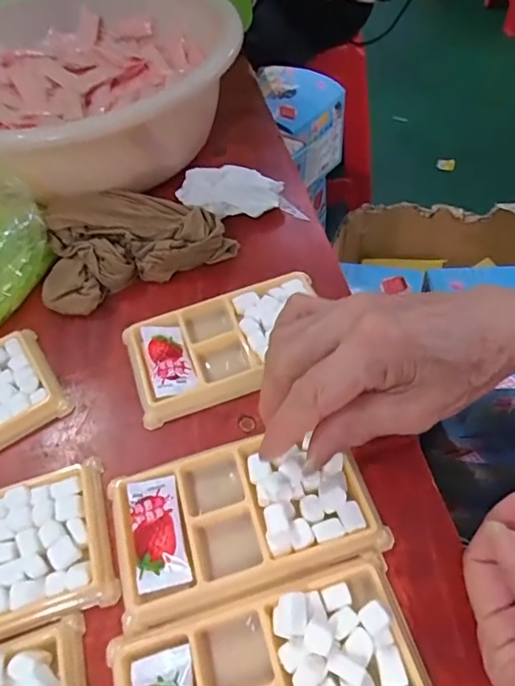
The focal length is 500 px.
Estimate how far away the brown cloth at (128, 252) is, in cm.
38.3
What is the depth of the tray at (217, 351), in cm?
33.6
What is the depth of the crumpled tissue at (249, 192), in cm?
41.9
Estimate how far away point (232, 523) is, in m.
0.254
